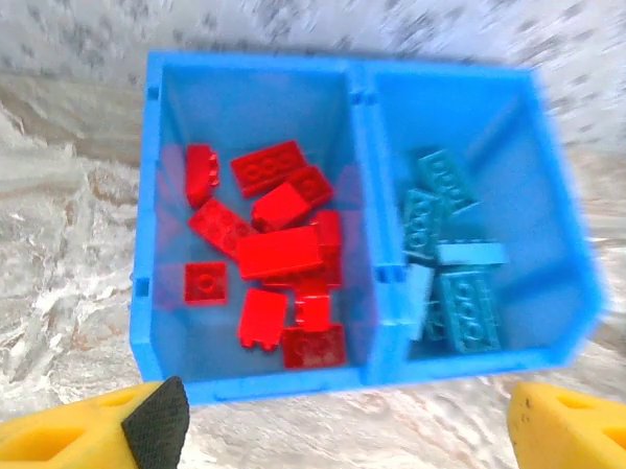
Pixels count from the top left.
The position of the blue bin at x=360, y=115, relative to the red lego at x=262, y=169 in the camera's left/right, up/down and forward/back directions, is 3in right, 1in up and 3in back.
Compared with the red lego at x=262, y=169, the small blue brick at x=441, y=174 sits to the right in the photo.
